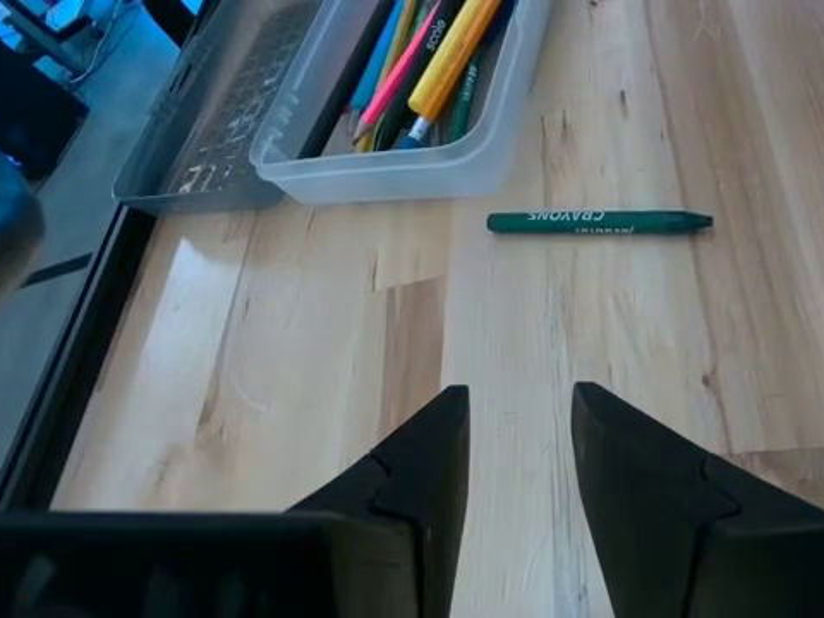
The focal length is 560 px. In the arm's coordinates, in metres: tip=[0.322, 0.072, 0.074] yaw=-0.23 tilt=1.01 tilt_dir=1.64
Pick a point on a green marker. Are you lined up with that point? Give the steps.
Green marker: at (550, 222)
Spot straight below the gripper: (618, 510)
Offset right in the image ~ -0.009 m
Offset up in the image ~ 0.111 m
Image right, in the arm's axes = (cos(yaw), sin(yaw)) = (cos(-0.23), sin(-0.23)) = (0.974, -0.228)
Image up, in the arm's axes = (-sin(yaw), cos(yaw)) = (0.228, 0.974)
Move = offset right * image right + offset up * image up = -0.009 * (0.974, -0.228) + 0.111 * (0.228, 0.974) = (0.017, 0.110) m
Goal = tip + move = (0.322, 0.072) + (0.017, 0.110) = (0.339, 0.182) m
Distance to move = sqrt(0.017**2 + 0.110**2) = 0.111 m
Lined up (within 0.02 m)? 0.111 >= 0.02, so no
